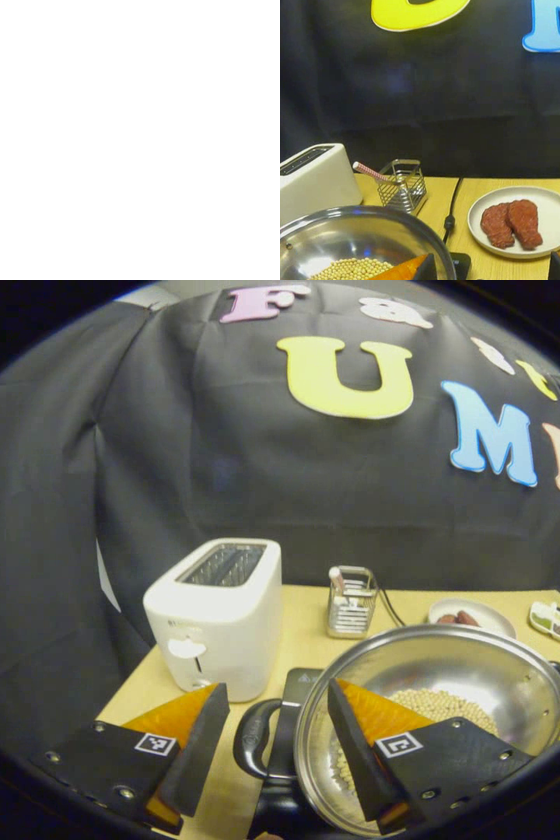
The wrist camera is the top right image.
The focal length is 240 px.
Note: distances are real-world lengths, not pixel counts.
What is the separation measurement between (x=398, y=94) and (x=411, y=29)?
8.22 inches

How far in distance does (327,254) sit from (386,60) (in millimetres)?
549

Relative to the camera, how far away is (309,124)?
75.8 centimetres

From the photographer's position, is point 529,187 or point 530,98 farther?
point 530,98

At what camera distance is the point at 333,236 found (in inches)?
12.06

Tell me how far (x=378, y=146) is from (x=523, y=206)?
48.8cm

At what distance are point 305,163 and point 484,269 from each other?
393 millimetres

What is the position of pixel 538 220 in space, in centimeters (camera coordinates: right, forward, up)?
(21.7, 37.3, -17.3)

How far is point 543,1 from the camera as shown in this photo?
0.422 meters

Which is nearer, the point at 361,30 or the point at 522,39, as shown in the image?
the point at 522,39

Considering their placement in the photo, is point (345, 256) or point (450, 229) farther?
point (450, 229)

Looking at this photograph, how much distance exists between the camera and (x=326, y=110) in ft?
2.410

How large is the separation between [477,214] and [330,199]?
301mm

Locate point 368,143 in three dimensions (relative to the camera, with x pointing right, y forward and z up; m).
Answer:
(-0.166, 0.742, -0.009)

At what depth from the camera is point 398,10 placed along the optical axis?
554 millimetres

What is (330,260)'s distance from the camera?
11.16 inches

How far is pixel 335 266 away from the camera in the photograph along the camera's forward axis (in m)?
0.273

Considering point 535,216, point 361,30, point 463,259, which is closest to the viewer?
point 463,259

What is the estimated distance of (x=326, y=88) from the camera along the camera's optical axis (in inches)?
27.96

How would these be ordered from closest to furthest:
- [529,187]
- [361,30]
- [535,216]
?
[535,216] < [529,187] < [361,30]

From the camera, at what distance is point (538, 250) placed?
302mm

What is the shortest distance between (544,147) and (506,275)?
0.395 metres

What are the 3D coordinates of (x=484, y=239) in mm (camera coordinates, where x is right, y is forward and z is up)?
(102, 351, -192)
